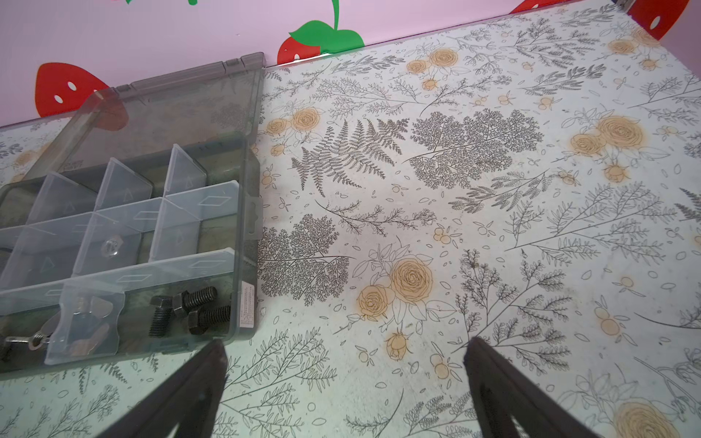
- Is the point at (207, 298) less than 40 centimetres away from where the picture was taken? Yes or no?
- yes
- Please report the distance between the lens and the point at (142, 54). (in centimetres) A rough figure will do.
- 39 centimetres
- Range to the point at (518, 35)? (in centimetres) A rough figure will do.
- 35 centimetres
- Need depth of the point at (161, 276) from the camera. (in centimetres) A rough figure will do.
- 24 centimetres
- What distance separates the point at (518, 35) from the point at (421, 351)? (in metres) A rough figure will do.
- 0.42 metres
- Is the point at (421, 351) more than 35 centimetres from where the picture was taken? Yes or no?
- no
